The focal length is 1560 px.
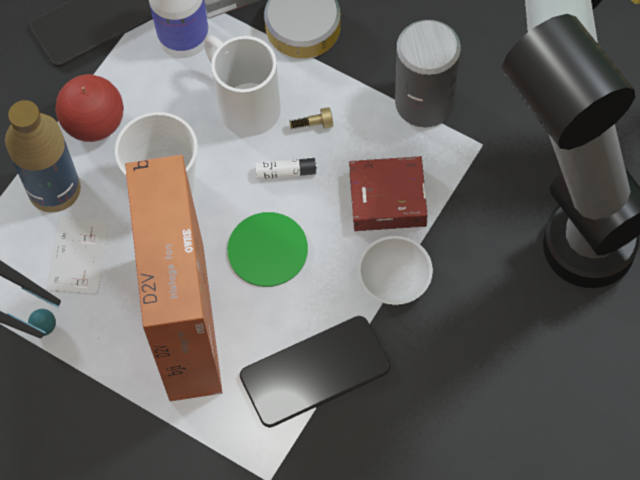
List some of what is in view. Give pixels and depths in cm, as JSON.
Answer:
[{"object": "can", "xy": [302, 26], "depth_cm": 172.7}, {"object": "bolt", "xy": [314, 120], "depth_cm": 169.8}]

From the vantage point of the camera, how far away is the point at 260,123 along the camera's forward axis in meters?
1.690

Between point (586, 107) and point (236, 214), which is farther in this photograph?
point (236, 214)

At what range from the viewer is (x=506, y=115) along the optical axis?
171.3 cm

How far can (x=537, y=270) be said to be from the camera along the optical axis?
1.634 meters

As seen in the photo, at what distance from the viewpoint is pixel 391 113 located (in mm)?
1717

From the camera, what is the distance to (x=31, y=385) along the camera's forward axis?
5.237 ft

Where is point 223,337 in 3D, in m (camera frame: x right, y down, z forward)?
(-0.100, 0.101, 1.612)

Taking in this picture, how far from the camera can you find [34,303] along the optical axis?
1.634 metres

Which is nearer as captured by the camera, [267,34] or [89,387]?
[89,387]

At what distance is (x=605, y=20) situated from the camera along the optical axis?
5.775ft

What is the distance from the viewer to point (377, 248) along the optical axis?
1633 millimetres

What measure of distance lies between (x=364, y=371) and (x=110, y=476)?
0.276m

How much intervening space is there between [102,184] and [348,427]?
384 mm

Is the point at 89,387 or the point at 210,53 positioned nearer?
the point at 89,387

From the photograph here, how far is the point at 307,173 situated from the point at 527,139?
0.244 metres

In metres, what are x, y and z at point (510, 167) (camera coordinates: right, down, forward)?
(0.206, -0.079, 1.686)

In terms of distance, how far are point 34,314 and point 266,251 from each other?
25.0 centimetres
